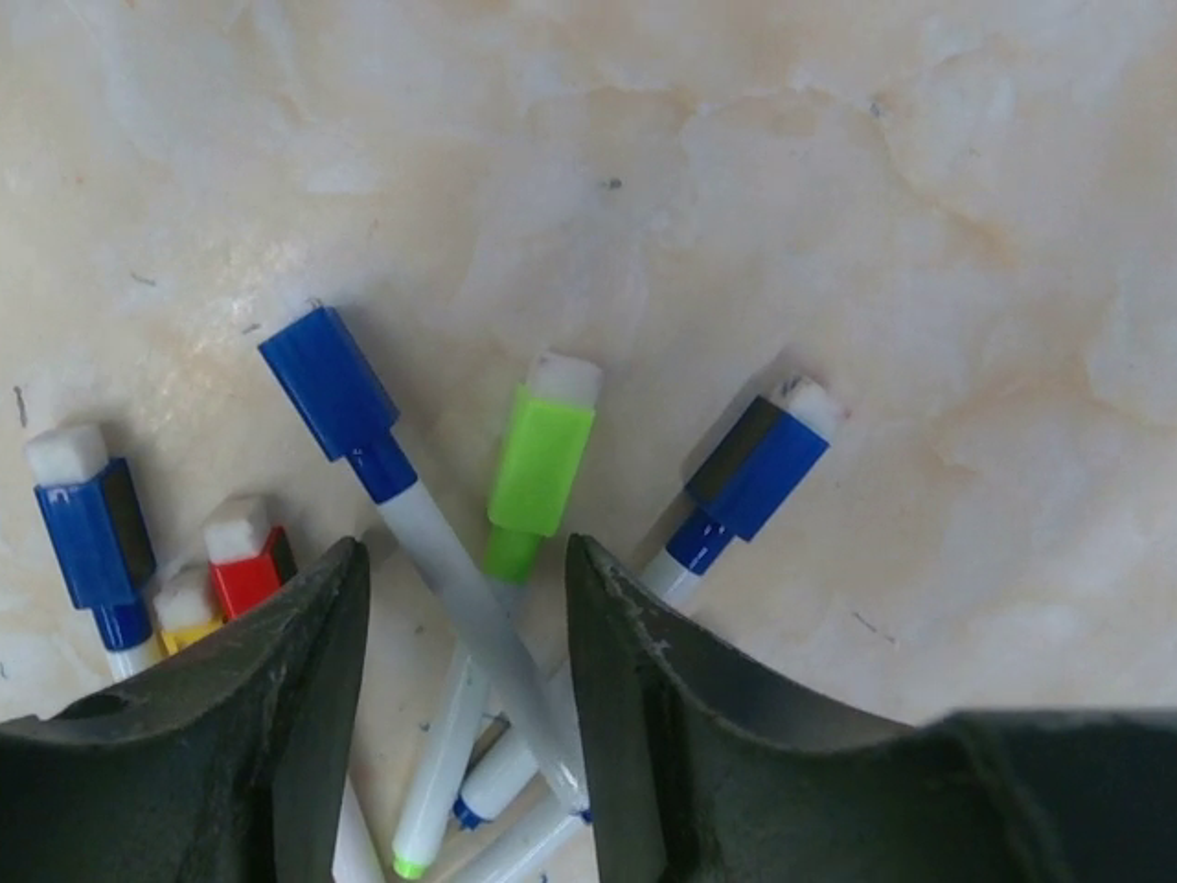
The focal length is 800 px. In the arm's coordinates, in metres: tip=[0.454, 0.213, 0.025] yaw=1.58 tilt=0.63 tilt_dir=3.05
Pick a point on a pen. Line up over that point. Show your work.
Pen: pixel (554, 400)
Going straight down, the gripper lands at: (466, 556)
Error right in the picture ≈ 0.014 m
Error up in the picture ≈ 0.031 m
Picture right, in the arm's axes = (cos(yaw), sin(yaw)) = (cos(1.58), sin(1.58)) = (-0.009, 1.000)
Picture up, in the arm's axes = (-sin(yaw), cos(yaw)) = (-1.000, -0.009)
Move = error right × picture right + error up × picture up = 0.014 × (-0.009, 1.000) + 0.031 × (-1.000, -0.009) = (-0.031, 0.014) m
Target = tip + move = (0.454, 0.213) + (-0.031, 0.014) = (0.423, 0.227) m
Length of the move = √((-0.031)² + 0.014²) = 0.034 m
Already lined up (within 0.02 m)? 0.034 ≥ 0.02, so no
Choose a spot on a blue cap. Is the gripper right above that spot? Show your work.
Blue cap: pixel (322, 368)
Going straight down, the gripper lands at: (466, 556)
Error right in the picture ≈ -0.024 m
Error up in the picture ≈ 0.036 m
Picture right, in the arm's axes = (cos(yaw), sin(yaw)) = (cos(1.58), sin(1.58)) = (-0.009, 1.000)
Picture up, in the arm's axes = (-sin(yaw), cos(yaw)) = (-1.000, -0.009)
Move = error right × picture right + error up × picture up = -0.024 × (-0.009, 1.000) + 0.036 × (-1.000, -0.009) = (-0.036, -0.024) m
Target = tip + move = (0.454, 0.213) + (-0.036, -0.024) = (0.418, 0.189) m
Length of the move = √((-0.036)² + (-0.024)²) = 0.043 m
Lined up (within 0.02 m)? 0.043 ≥ 0.02, so no
